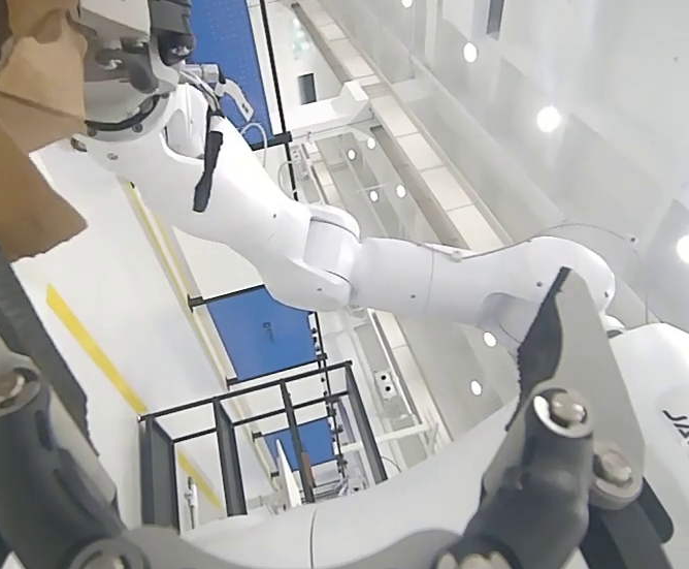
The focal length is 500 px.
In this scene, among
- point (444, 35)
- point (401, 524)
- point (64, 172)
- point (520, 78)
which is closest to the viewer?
point (401, 524)

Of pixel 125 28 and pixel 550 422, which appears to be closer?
pixel 550 422

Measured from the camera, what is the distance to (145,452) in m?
2.326

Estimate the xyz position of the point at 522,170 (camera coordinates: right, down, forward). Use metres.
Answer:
(1.966, -1.258, 5.564)

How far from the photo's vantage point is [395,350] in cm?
606.2

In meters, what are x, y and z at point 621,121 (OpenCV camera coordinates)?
(2.454, -1.443, 4.442)

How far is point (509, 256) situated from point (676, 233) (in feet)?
15.440

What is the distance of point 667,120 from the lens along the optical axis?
412.0 centimetres

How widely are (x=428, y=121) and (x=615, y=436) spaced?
6955mm

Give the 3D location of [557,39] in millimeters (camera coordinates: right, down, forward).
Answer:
(2036, -2326, 4678)

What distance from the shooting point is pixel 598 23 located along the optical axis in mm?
4256

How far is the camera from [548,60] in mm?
4838

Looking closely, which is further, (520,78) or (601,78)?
(520,78)

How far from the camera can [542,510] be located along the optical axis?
67 millimetres

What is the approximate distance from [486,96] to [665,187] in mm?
2231

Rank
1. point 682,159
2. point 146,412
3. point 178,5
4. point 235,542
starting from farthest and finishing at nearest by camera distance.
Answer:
point 682,159
point 146,412
point 235,542
point 178,5

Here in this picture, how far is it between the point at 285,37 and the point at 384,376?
15.684 feet

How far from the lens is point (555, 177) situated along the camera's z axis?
5349 mm

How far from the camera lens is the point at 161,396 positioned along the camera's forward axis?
2843 mm

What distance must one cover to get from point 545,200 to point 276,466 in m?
3.796

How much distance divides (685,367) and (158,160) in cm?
44.0

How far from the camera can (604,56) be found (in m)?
4.346

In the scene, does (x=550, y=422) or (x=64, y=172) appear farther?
(x=64, y=172)
